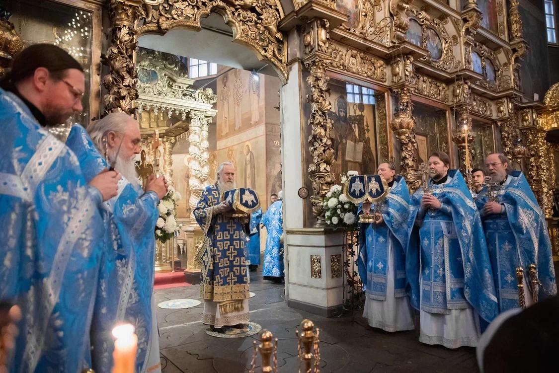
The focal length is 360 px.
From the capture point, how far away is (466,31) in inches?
379

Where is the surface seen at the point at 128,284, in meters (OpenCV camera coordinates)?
(-0.82, 0.53, 1.95)

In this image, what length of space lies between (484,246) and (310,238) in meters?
2.48

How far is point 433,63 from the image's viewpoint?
880cm

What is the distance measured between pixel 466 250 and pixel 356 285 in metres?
2.63

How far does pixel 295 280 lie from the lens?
238 inches

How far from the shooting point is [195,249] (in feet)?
28.6

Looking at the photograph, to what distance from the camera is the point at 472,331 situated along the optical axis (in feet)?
13.2

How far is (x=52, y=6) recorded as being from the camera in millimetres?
3998

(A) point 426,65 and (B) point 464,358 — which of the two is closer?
(B) point 464,358

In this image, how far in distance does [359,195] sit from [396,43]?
4.13 m

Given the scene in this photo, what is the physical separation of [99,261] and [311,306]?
182 inches

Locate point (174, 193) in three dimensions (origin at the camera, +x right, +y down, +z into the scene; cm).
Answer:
(-130, 9, 445)

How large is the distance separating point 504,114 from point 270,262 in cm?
845

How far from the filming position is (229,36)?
6.19 m

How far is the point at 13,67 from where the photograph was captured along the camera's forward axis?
1.50 meters

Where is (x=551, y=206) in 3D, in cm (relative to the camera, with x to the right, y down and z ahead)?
(893, 67, 1176)

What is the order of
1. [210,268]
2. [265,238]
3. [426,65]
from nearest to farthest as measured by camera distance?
[210,268]
[426,65]
[265,238]

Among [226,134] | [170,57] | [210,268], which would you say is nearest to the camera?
[210,268]

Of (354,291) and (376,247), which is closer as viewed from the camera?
(376,247)

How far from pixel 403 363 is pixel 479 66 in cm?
1026

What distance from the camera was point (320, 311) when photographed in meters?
5.52

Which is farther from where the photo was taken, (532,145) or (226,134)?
(226,134)
